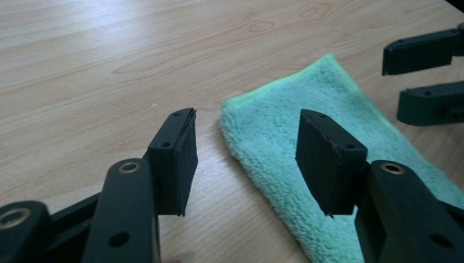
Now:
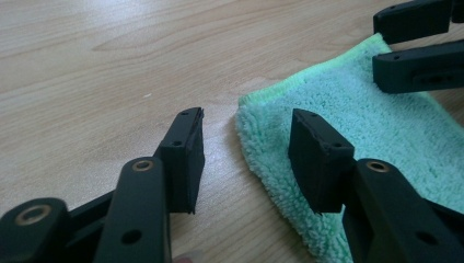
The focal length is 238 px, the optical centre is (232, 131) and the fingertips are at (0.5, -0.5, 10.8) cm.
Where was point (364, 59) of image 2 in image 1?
[319, 73]
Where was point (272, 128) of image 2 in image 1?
[246, 124]
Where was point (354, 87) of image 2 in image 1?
[309, 95]
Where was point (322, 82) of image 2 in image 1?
[284, 91]
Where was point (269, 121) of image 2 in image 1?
[243, 118]
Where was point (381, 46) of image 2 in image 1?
[332, 63]
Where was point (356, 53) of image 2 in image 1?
[313, 68]
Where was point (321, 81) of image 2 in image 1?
[283, 91]
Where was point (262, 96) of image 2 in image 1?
[237, 102]
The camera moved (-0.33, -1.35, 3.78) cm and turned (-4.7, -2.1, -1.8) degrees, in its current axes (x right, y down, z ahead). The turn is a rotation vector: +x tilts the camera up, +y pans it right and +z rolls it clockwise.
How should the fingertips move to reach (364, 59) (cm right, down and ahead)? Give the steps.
Same point in image 1: (319, 73)
Lens distortion: small
Corrected for the turn = (319, 73) rotated by (4.7, 2.1, 1.8) degrees = (333, 54)
Parallax in x = 333 − 364 = -31 px
Pixels from centre = 333 − 232 = 101 px
Depth = (focal length × move right − pixels from centre × move ahead) ÷ parallax = (238 × (-0.33) − 101 × 3.78) ÷ (-31) = (-78.54 − 381.78) ÷ (-31) = -460.32 ÷ (-31) = 14.8 cm
Right of the camera = (x − centre x) × depth ÷ focal length = (364 − 232) × 14.8 ÷ 238 = 8.2 cm
Down from the camera = (y − centre y) × depth ÷ focal length = (59 − 131) × 14.8 ÷ 238 = -4.5 cm
Offset = (right, down, depth) − fingertips = (8.2, -4.5, 14.8) − (0.5, -0.5, 10.8) = (7.7, -4.0, 4.0) cm
If I closed now, would that point be between the fingertips? no
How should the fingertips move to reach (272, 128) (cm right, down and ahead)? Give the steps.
Same point in image 1: (246, 124)
Lens distortion: small
Corrected for the turn = (246, 124) rotated by (4.7, 2.1, 1.8) degrees = (255, 105)
Parallax in y = 105 − 128 = -23 px
Pixels from centre = 105 − 131 = -26 px
Depth = (focal length × move down − pixels from centre × move ahead) ÷ parallax = (238 × (-1.35) − (-26) × 3.78) ÷ (-23) = (-321.3 − (-98.28)) ÷ (-23) = -223.02 ÷ (-23) = 9.7 cm
Right of the camera = (x − centre x) × depth ÷ focal length = (272 − 232) × 9.7 ÷ 238 = 1.6 cm
Down from the camera = (y − centre y) × depth ÷ focal length = (128 − 131) × 9.7 ÷ 238 = -0.1 cm
Offset = (right, down, depth) − fingertips = (1.6, -0.1, 9.7) − (0.5, -0.5, 10.8) = (1.1, 0.4, -1.1) cm
If I closed now, would that point be between the fingertips? yes
